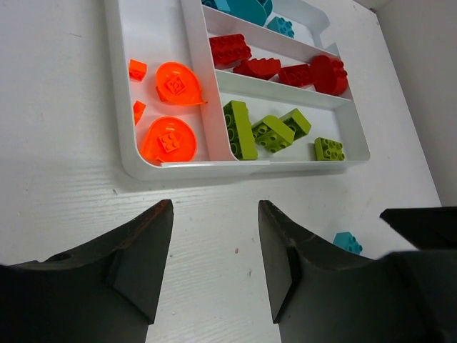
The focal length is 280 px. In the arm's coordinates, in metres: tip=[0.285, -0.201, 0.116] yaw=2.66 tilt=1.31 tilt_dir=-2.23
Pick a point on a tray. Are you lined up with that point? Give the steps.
Tray: at (153, 28)
Where the gripper would land, going straight down: (152, 235)
Gap right in the image ≈ -0.023 m
Gap up in the image ≈ 0.216 m
Image right, in the arm's axes = (cos(yaw), sin(yaw)) = (cos(2.66), sin(2.66)) = (-0.886, 0.463)
Image up, in the arm's axes = (-sin(yaw), cos(yaw)) = (-0.463, -0.886)
Move = gap right × image right + gap up × image up = -0.023 × (-0.886, 0.463) + 0.216 × (-0.463, -0.886) = (-0.080, -0.202) m
Goal = tip + move = (0.285, -0.201) + (-0.080, -0.202) = (0.205, -0.403) m
Length of the move = √((-0.080)² + (-0.202)²) = 0.217 m
Lined up (within 0.02 m)? 0.217 ≥ 0.02, so no
